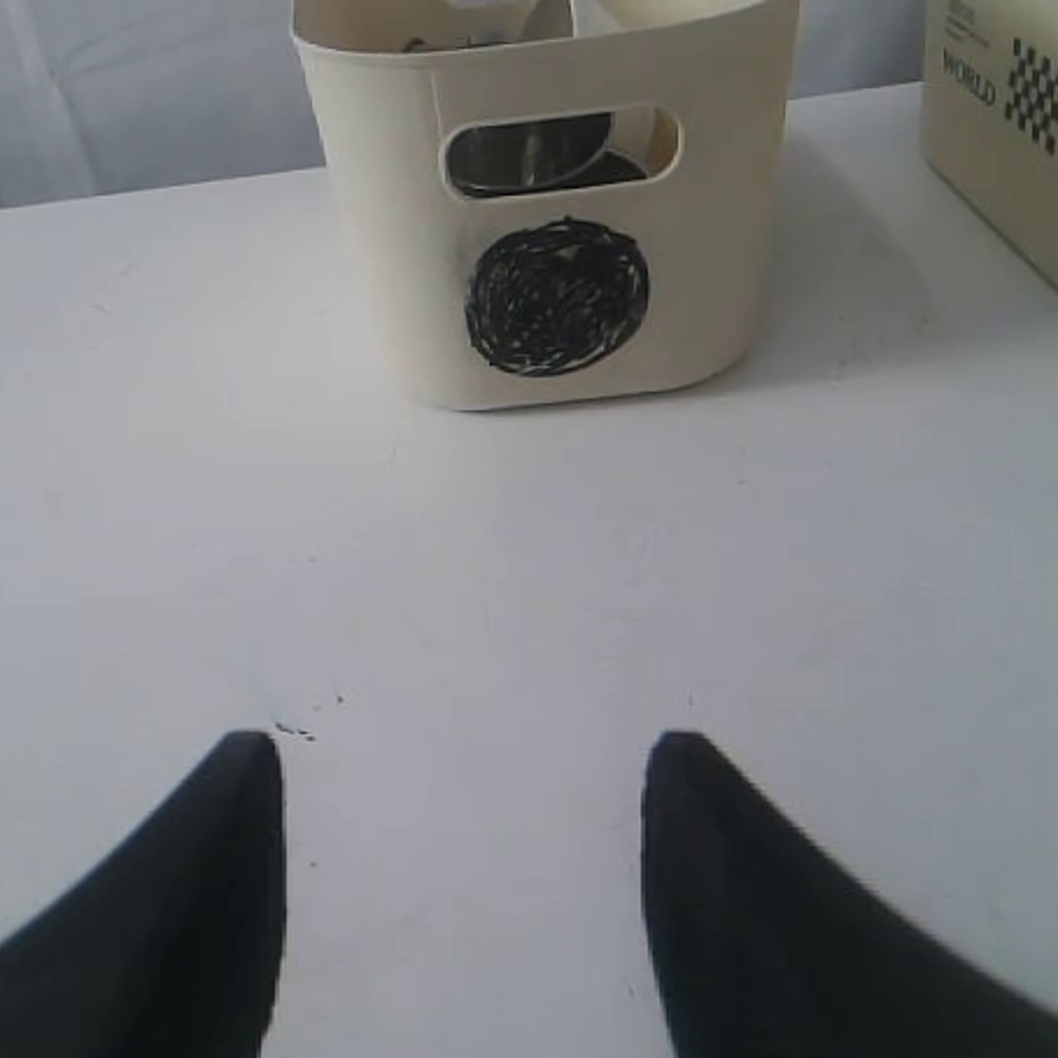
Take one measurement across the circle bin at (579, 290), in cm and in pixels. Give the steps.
True size ≈ 15.3 cm
Edge pixels: (339, 205), (770, 205)
Size in the image = 770 − 339 = 431 px
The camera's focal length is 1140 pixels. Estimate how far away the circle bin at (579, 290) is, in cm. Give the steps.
Depth = focal length × true size ÷ size in the image = 1140 × 15.3 ÷ 431 = 40.5 cm
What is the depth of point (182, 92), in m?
0.726
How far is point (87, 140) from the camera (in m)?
0.740
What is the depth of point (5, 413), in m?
0.498
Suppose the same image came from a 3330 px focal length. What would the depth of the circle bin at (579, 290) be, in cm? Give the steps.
Depth = focal length × true size ÷ size in the image = 3330 × 15.3 ÷ 431 = 118.2 cm
